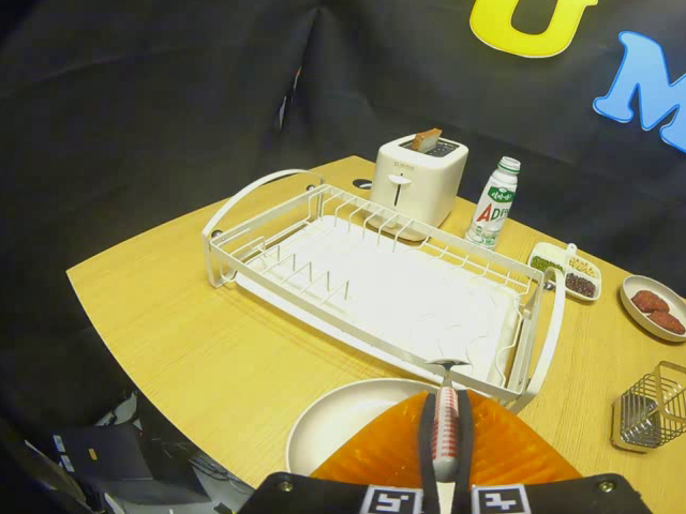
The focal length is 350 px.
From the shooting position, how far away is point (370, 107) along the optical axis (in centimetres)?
92.7

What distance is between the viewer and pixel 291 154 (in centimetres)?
111.2

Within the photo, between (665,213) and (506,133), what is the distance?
509mm

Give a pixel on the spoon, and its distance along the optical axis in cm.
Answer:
[445,437], 10.0 cm

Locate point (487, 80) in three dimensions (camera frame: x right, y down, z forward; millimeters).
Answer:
(336, -533, 749)

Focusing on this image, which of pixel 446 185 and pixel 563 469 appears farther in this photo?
pixel 446 185

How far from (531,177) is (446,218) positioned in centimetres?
32.8

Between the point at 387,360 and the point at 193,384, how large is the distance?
21.6 centimetres

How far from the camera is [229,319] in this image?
415 millimetres

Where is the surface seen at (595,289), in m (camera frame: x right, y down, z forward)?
(0.451, 0.071, 0.515)

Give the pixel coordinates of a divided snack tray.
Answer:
(567, 271)

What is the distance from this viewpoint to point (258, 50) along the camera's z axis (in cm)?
77.9

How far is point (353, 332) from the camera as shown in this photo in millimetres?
326

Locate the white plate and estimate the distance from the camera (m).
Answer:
(342, 426), 0.281 m

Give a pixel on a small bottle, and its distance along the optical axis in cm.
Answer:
[494, 202], 53.9 cm

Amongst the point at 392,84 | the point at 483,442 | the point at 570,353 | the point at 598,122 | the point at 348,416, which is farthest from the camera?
the point at 392,84

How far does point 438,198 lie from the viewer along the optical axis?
560 mm

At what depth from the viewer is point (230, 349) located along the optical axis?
374mm

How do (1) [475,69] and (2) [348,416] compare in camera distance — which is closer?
(2) [348,416]

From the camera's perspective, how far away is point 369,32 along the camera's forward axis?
2.694 ft

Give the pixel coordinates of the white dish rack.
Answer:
(390,282)

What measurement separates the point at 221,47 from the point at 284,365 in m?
0.831

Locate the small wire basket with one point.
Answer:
(657, 407)
